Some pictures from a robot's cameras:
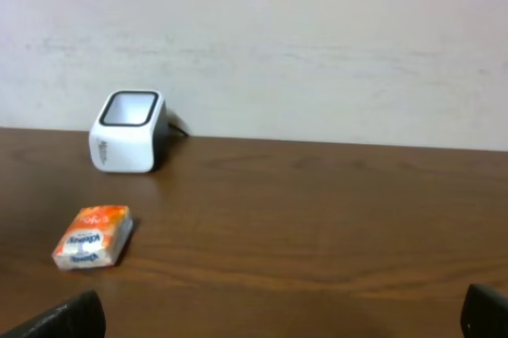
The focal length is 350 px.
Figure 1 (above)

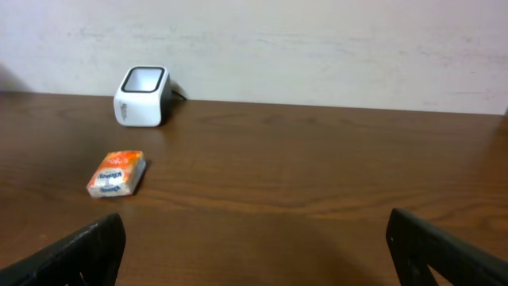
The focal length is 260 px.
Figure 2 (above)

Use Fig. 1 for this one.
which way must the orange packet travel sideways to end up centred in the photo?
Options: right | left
right
